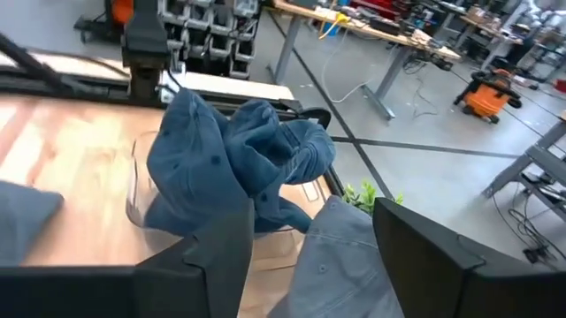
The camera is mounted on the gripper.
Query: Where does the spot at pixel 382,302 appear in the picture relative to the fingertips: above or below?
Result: Below.
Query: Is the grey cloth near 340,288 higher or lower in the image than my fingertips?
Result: Lower.
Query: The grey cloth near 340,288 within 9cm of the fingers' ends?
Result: No.
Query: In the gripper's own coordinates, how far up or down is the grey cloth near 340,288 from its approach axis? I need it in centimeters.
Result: Down 13.6cm.
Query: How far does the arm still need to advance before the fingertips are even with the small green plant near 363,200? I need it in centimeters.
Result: ~23.5cm.
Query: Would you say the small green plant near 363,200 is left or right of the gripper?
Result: Right.
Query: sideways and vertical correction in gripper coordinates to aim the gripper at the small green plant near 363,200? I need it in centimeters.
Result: Right 9.2cm / down 12.4cm.
